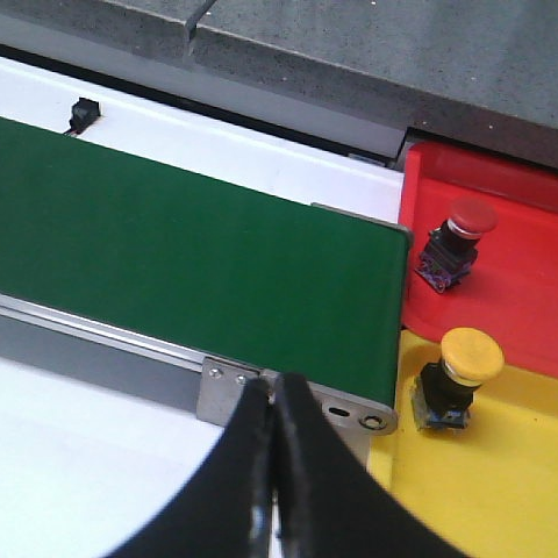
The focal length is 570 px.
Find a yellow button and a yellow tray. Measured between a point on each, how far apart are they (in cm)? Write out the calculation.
Yellow button: pixel (473, 355), depth ≈ 34.2 cm
Yellow tray: pixel (543, 477), depth ≈ 37.8 cm
Difference across the image ≈ 10.3 cm
Depth difference = 37.8 − 34.2 = 3.6 cm
Straight-line distance = √(difference across the image² + depth difference²) = √(10.3² + 3.6²) = 10.9 cm
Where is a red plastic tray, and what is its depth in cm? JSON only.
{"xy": [556, 287], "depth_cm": 50.3}
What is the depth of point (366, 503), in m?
0.070
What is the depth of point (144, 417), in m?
0.364
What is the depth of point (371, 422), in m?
0.323
